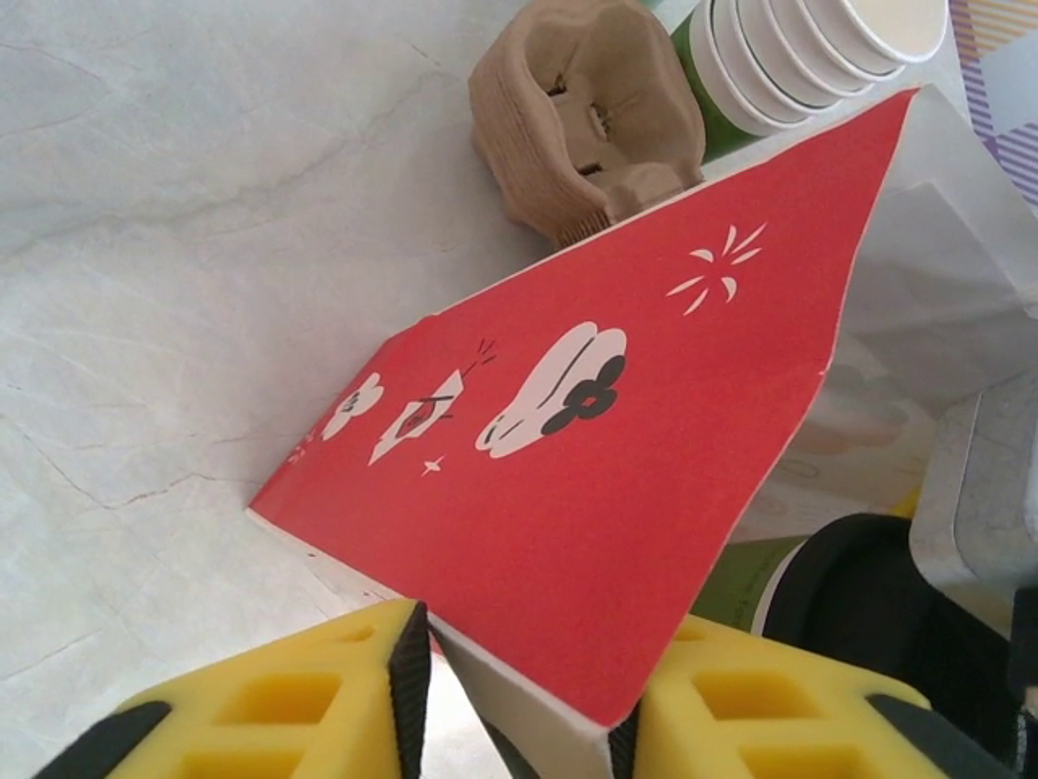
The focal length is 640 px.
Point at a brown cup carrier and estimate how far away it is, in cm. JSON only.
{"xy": [589, 137], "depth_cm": 34.8}
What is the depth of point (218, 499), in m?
0.288
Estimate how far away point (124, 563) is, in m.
0.268
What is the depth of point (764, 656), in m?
0.071
